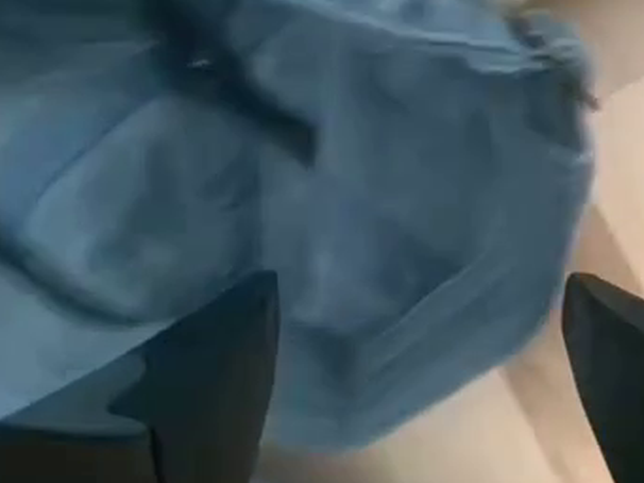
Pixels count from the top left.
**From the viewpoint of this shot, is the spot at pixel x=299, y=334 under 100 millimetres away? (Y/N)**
N

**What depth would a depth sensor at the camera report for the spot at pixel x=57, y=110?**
176 millimetres

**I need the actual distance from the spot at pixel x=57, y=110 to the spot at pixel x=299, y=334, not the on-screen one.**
93 millimetres

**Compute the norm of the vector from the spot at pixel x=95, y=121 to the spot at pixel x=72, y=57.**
21 millimetres

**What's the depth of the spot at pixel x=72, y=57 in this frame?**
178 millimetres

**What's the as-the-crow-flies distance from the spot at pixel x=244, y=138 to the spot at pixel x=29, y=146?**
60 millimetres

